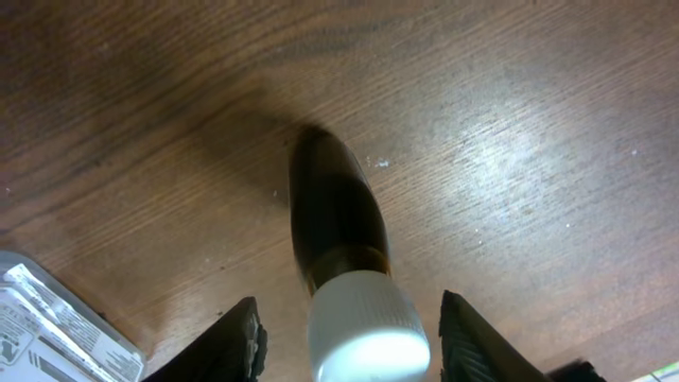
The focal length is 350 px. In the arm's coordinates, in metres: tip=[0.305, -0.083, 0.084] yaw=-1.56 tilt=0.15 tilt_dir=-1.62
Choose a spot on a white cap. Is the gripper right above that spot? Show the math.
White cap: at (368, 345)
Where the gripper would land: (335, 316)
Offset right in the picture: about 0.005 m
Offset up in the picture: about 0.009 m (measured parallel to the ground, though from here the point appears below the landing spot)
Picture right, in the arm's axes = (cos(yaw), sin(yaw)) = (cos(-1.56), sin(-1.56)) = (0.011, -1.000)
Picture up, in the arm's axes = (-sin(yaw), cos(yaw)) = (1.000, 0.011)
Move = offset right * picture right + offset up * picture up = 0.005 * (0.011, -1.000) + 0.009 * (1.000, 0.011) = (0.009, -0.005) m
Goal = tip + move = (0.305, -0.083) + (0.009, -0.005) = (0.314, -0.088) m
Distance to move = sqrt(0.009^2 + (-0.005)^2) = 0.010 m
Lined up (within 0.02 m)? 0.010 < 0.02, so yes
